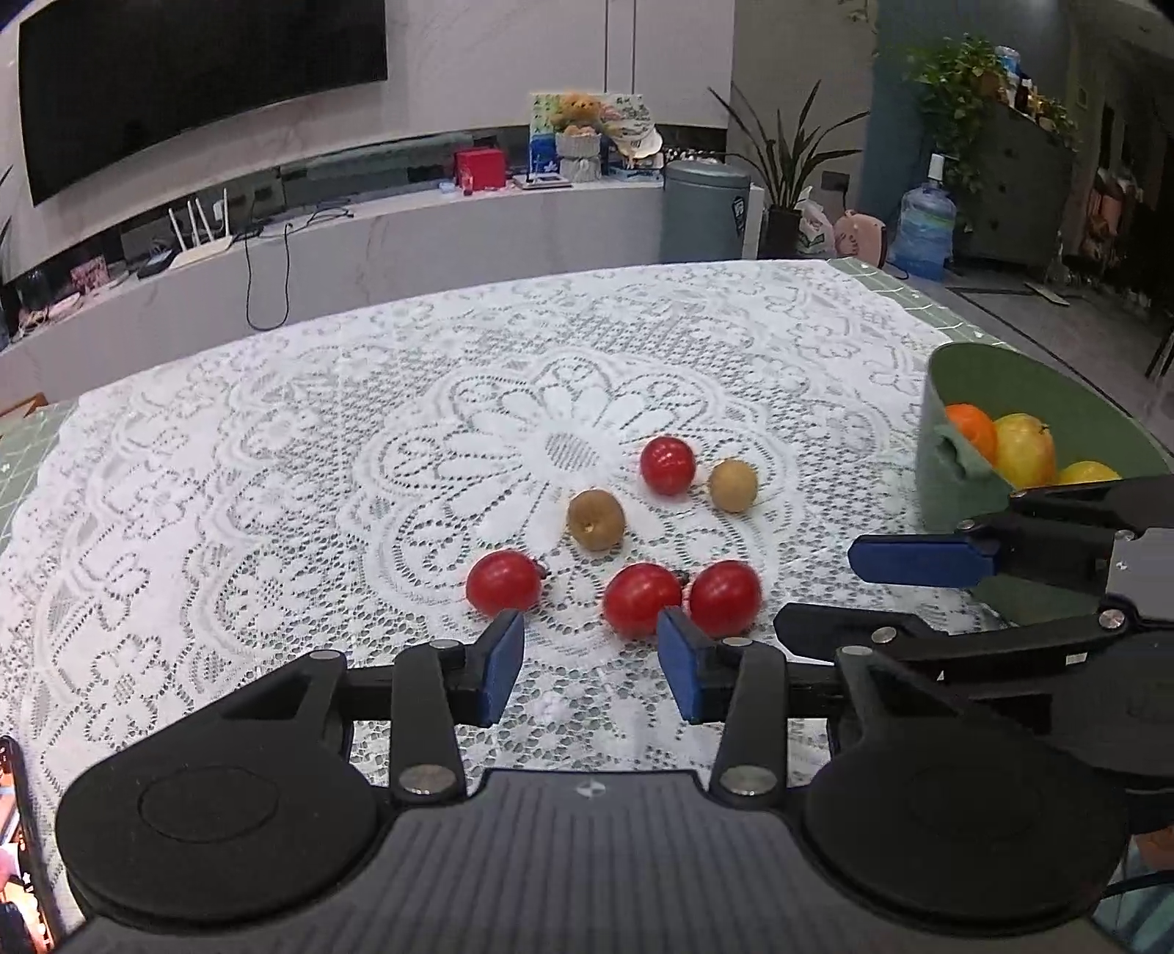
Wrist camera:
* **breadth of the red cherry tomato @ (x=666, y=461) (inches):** 1.1
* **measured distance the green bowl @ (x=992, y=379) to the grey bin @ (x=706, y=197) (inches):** 50.9
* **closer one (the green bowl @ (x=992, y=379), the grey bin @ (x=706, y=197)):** green bowl
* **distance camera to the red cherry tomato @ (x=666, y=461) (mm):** 272
